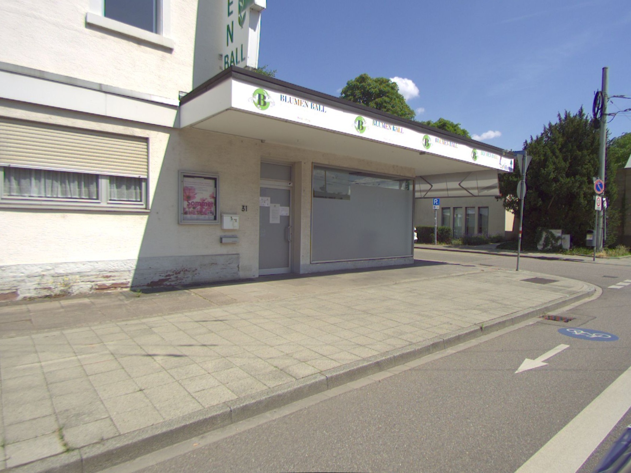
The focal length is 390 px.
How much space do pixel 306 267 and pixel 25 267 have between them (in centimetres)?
565

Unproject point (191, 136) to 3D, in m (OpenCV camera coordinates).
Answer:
(-2.47, -1.92, 7.90)

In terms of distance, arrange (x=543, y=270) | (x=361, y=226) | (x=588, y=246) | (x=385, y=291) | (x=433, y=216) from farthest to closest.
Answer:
1. (x=433, y=216)
2. (x=588, y=246)
3. (x=543, y=270)
4. (x=361, y=226)
5. (x=385, y=291)

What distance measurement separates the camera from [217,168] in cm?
830

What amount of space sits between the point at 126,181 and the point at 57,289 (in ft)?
6.93

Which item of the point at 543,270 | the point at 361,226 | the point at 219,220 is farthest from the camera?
the point at 543,270

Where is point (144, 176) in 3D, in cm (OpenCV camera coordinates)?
(-321, -108, 743)

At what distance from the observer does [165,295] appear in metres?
6.74

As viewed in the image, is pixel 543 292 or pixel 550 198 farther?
pixel 550 198

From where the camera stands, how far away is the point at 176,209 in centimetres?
776

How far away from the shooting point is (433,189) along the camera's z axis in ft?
48.3

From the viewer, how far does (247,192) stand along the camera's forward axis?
8763mm

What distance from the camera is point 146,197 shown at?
24.5 ft

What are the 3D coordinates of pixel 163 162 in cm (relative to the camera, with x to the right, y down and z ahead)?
(-291, -137, 758)

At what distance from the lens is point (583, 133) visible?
2029 centimetres

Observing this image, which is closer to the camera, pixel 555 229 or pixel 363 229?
pixel 363 229

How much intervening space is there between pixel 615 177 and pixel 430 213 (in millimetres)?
13049

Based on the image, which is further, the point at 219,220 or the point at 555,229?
the point at 555,229

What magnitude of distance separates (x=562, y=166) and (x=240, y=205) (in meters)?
17.2

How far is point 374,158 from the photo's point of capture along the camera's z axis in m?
11.3

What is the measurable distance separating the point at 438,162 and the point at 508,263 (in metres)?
4.88

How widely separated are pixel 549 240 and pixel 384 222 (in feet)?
41.6

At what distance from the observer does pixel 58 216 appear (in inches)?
258
